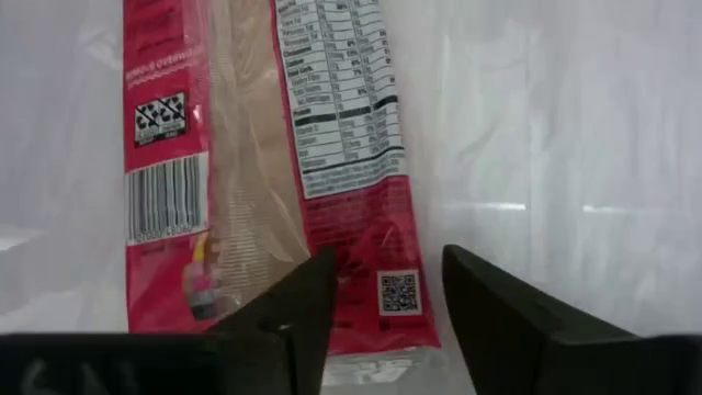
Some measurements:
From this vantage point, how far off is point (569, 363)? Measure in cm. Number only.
5.2
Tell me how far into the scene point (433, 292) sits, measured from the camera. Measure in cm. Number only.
10.6
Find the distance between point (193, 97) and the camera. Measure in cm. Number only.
13.3
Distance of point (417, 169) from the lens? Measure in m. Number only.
0.116
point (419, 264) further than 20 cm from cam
No.
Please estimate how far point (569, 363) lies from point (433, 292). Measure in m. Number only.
0.055
